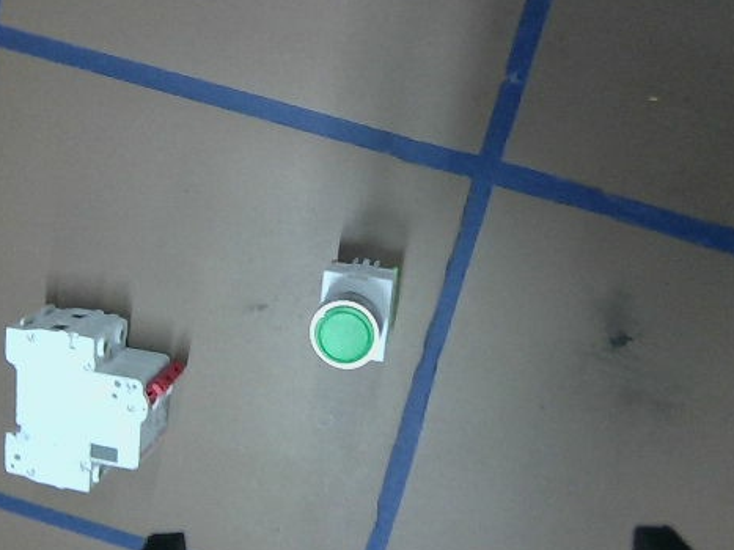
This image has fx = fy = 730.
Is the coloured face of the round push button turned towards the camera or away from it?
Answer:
The coloured face of the button is turned towards the camera.
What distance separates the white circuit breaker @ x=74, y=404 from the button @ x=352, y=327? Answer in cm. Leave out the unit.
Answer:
13.8
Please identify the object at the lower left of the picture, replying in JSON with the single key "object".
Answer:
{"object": "white circuit breaker"}
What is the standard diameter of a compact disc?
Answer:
12 centimetres
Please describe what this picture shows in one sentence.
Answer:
A green push button and a white circuit breaker with a red part rest on a greyish-brown surface marked with crossing lines of blue tape.
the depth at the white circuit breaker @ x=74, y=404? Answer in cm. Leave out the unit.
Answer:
32.5
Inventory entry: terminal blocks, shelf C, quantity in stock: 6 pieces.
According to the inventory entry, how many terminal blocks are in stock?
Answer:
6 pieces
